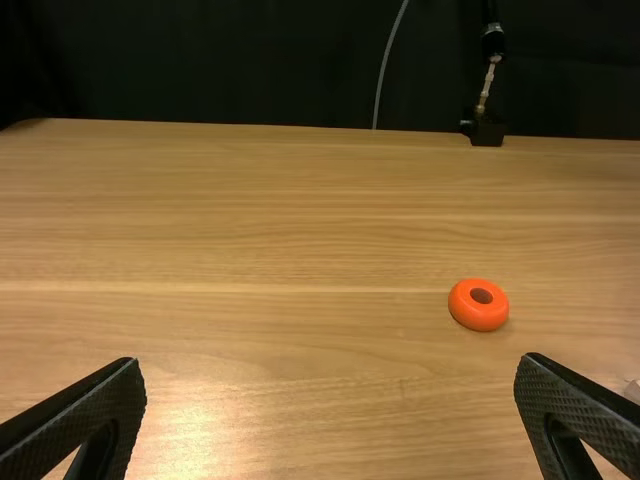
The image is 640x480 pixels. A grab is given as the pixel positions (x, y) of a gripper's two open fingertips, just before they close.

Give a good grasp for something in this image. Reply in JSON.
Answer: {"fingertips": [[434, 293], [519, 329]]}

